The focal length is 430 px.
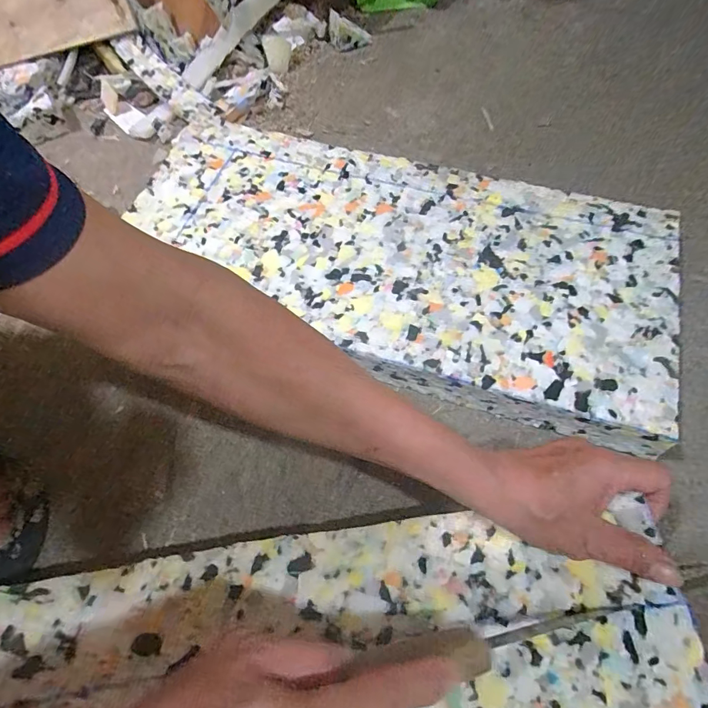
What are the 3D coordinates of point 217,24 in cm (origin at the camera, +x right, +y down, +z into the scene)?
(-20.4, -49.2, 64.0)

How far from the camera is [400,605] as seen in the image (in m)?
0.298

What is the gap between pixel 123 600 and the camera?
0.306 metres

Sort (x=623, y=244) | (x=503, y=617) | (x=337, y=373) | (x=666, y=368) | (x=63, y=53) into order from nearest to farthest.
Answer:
(x=337, y=373) → (x=503, y=617) → (x=666, y=368) → (x=623, y=244) → (x=63, y=53)

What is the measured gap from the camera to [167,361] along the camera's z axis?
239 millimetres

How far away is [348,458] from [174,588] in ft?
0.547

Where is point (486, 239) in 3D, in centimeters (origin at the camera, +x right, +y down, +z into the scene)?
(14.1, -12.3, 45.7)

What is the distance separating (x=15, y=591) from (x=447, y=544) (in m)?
0.308

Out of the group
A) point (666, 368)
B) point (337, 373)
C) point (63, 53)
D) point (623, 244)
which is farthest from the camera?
point (63, 53)

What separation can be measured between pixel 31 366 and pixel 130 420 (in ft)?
0.448

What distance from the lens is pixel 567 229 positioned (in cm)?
46.1

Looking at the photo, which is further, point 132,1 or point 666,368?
point 132,1

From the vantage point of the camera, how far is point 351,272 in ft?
1.448

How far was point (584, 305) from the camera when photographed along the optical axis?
16.21 inches

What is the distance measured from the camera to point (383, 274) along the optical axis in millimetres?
439

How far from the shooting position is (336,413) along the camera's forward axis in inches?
10.46

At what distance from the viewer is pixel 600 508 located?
0.276m

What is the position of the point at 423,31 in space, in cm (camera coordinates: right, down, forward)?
(12.2, -56.4, 74.9)

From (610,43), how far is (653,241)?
520 millimetres

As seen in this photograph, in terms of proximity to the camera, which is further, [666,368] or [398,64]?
[398,64]

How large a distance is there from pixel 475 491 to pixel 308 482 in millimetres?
166

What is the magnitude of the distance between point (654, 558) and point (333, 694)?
0.708 feet

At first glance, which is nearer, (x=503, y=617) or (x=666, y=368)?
(x=503, y=617)
